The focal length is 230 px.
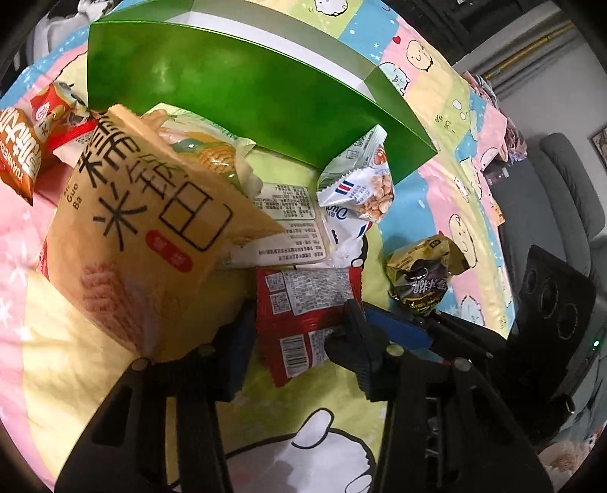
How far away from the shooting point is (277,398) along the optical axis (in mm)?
100

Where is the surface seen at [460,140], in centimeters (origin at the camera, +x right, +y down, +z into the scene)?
(49.3, -33.7, 55.3)

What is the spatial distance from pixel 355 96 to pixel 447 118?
0.626 metres

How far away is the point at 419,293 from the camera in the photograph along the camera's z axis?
15.6 centimetres

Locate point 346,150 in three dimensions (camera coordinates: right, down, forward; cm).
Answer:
(2.9, -6.8, 14.9)

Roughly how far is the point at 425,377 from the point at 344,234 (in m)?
0.112

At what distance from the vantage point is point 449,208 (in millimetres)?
327

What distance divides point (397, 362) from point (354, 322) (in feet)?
0.103

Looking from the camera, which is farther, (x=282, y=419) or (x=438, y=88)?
(x=438, y=88)

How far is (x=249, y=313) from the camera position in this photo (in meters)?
0.103

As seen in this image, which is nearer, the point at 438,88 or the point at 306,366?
the point at 306,366

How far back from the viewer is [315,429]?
99 mm

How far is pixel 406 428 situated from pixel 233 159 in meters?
0.112

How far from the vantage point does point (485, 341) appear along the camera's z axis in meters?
0.125

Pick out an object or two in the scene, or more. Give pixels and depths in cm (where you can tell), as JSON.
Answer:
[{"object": "peanut packet", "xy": [360, 186], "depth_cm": 13.2}, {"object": "big orange bag", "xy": [140, 243], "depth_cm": 5.4}, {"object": "green box", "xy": [243, 95], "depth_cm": 11.5}, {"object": "red packet", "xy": [304, 303], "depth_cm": 11.9}, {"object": "cracker pack", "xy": [288, 228]}]

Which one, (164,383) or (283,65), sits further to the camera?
(283,65)

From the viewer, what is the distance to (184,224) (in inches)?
2.27

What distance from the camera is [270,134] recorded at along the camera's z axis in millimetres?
147
